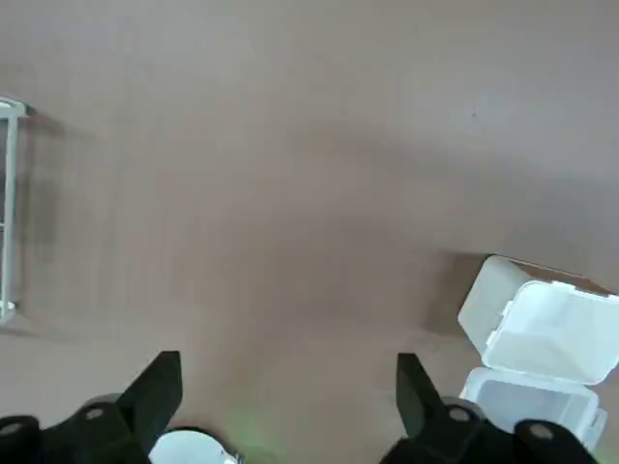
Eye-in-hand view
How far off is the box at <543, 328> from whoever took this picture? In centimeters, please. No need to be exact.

about 65 centimeters

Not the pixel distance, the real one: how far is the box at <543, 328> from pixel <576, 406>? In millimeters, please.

about 131 millimeters

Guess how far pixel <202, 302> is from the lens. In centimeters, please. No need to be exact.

about 58 centimeters

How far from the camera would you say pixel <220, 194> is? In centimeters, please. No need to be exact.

about 52 centimeters

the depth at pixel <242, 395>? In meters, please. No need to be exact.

about 0.66 meters

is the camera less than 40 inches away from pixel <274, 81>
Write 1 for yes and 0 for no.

1

